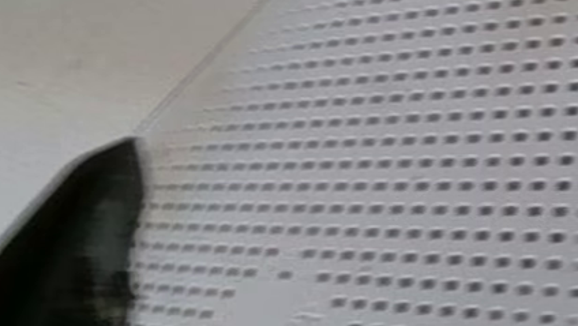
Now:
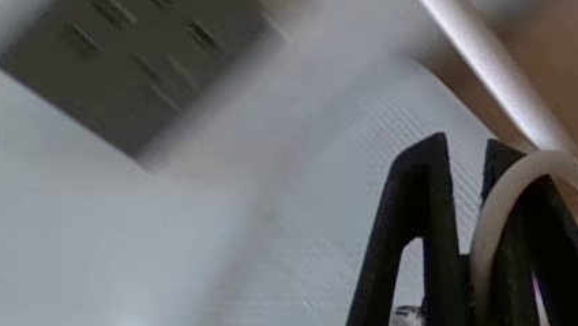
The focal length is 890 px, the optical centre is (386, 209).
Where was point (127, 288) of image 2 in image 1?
out of view
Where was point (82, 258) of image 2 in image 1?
out of view
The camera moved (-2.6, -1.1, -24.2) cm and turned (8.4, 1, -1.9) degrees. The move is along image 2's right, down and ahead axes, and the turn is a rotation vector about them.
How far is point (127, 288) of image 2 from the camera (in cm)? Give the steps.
Same point in image 1: out of view, so can't triangulate
Depth by eye ~ 41.4 cm
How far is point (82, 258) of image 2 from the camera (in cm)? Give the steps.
Same point in image 1: out of view, so can't triangulate
Depth by eye ~ 39.3 cm
